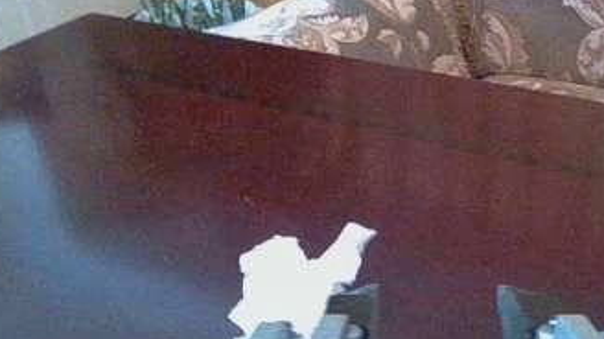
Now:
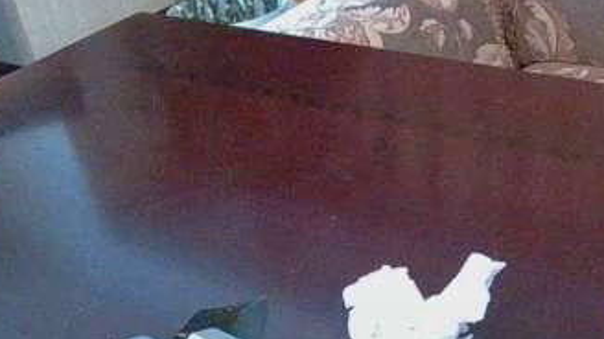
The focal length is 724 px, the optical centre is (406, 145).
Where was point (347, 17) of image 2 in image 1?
[305, 25]
